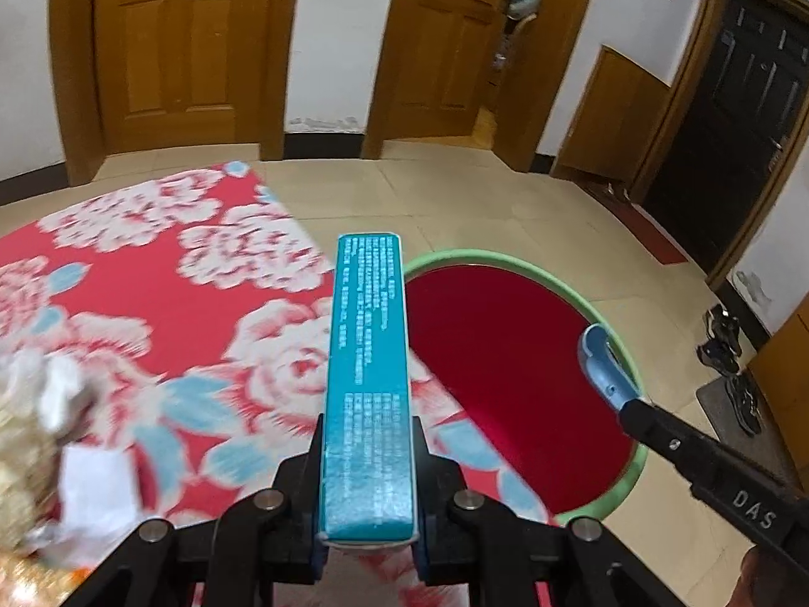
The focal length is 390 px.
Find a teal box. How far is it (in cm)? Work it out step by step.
Position in the image: (369, 377)
Opposite edges: (326, 391), (409, 390)
Apparent size = sqrt((409 - 326)^2 + (391 - 390)^2) = 83 px
Real size: about 2.0 cm
Distance = focal length * real size / apparent size = 390 * 2.0 / 83 = 9.4 cm
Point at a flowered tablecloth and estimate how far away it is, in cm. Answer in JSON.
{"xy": [140, 302], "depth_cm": 21.2}
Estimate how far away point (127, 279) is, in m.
0.223
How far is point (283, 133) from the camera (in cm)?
143.3
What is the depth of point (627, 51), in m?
1.361
